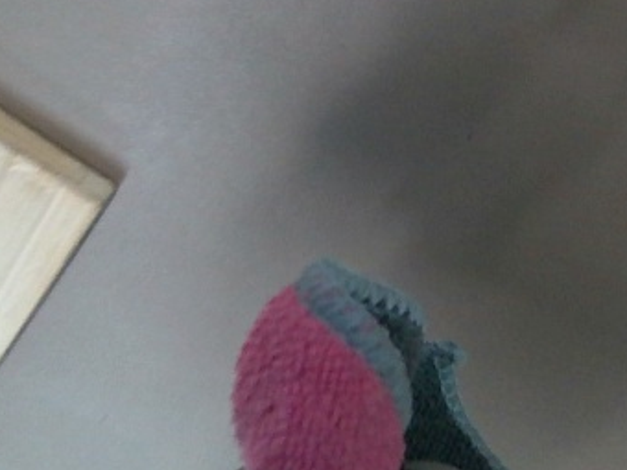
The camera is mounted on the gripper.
How far from the camera would you say the cloth located at (321, 434) is? Measure in centimetres. Return JSON. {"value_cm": 10.6}
depth from camera for the surface at (183, 336)
Measure in centimetres. Return JSON. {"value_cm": 39.8}
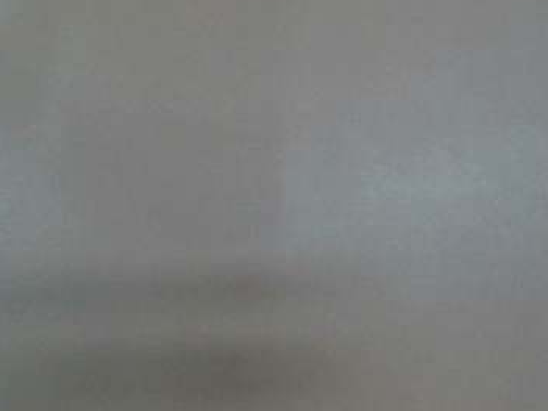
How far from the camera would you say the surface at (323, 191) is? Measure in centimetres. Return JSON. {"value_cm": 56.4}
depth from camera for the surface at (53, 368)
Measure in centimetres. Return JSON. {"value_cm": 58.1}
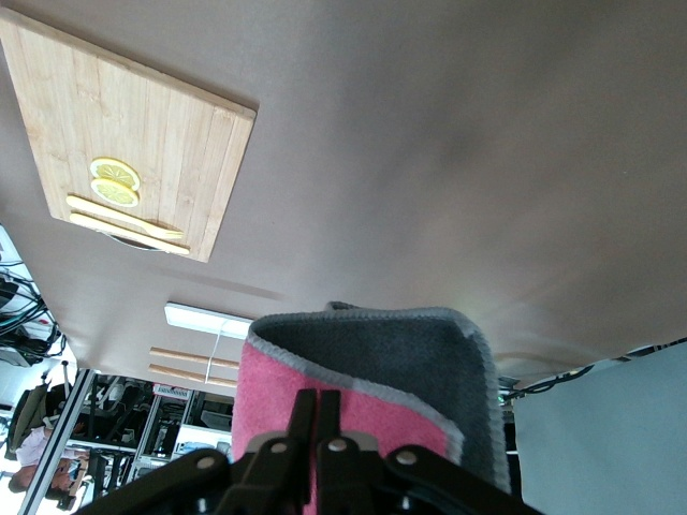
How far from the camera would you say the cloth located at (370, 391) is? Measure in centimetres. Return JSON. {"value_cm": 16.2}
depth from camera for the surface at (337, 42)
Measure in centimetres. Return JSON. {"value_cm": 36.8}
